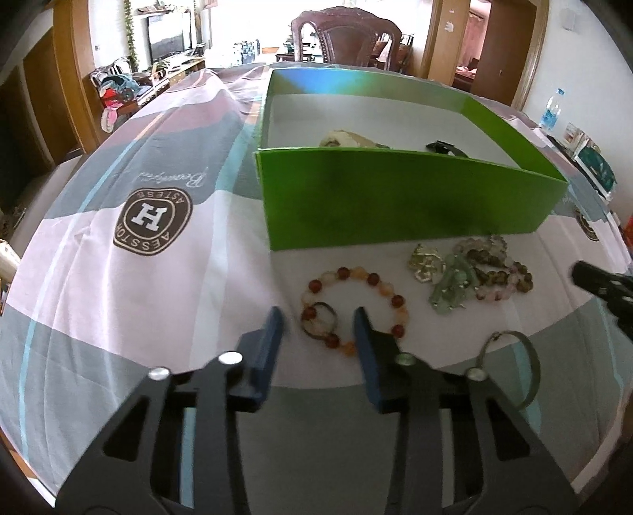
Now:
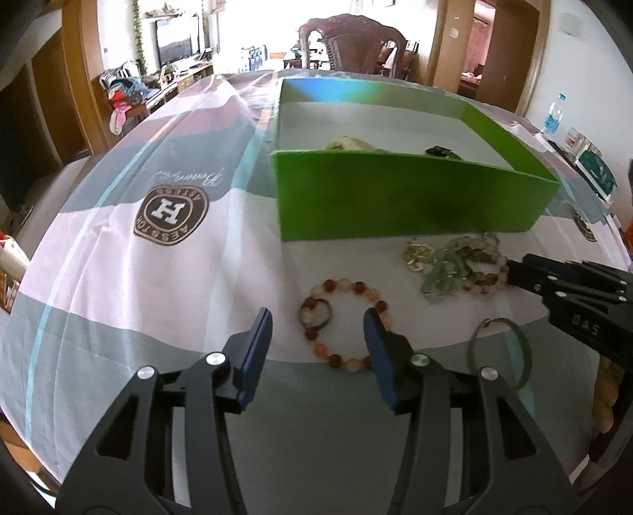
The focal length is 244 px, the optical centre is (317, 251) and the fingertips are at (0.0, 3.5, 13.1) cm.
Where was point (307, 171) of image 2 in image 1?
[298, 170]
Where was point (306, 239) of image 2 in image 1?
[298, 248]
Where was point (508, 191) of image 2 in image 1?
[514, 190]
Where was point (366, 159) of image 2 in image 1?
[362, 156]
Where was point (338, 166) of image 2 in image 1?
[331, 165]
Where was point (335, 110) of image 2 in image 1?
[328, 102]
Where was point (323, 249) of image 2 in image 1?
[318, 258]
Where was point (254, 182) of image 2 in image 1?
[241, 182]
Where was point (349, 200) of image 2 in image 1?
[347, 203]
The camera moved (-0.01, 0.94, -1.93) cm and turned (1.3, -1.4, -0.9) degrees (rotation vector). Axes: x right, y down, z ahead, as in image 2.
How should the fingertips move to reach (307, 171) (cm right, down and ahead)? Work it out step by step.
In image 1: (298, 170)
Lens distortion: small
With the camera's turn undone = (298, 170) rotated by (-1.3, 1.4, 0.9) degrees = (305, 176)
Parallax in y = 176 - 171 = 5 px, too small to triangulate
Depth ≈ 13.0 cm
Right of the camera = (x - centre x) * depth / focal length = (307 - 317) * 13.0 / 244 = -0.5 cm
Down from the camera = (y - centre y) * depth / focal length = (171 - 251) * 13.0 / 244 = -4.3 cm
Offset = (right, down, depth) - fingertips = (-0.5, -4.3, 13.0) - (0.0, 3.5, 13.1) = (-0.5, -7.8, -0.1) cm
If I closed now, would that point be between the fingertips? no
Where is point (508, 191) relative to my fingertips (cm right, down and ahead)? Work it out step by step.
In image 1: (514, 190)
Lens distortion: too large to triangulate
Depth ≈ 15.1 cm
Right of the camera ≈ 15.9 cm
Down from the camera ≈ -4.9 cm
Offset = (right, down, depth) - fingertips = (15.9, -4.9, 15.1) - (0.0, 3.5, 13.1) = (15.9, -8.4, 2.0) cm
If I closed now, would that point be between the fingertips? no
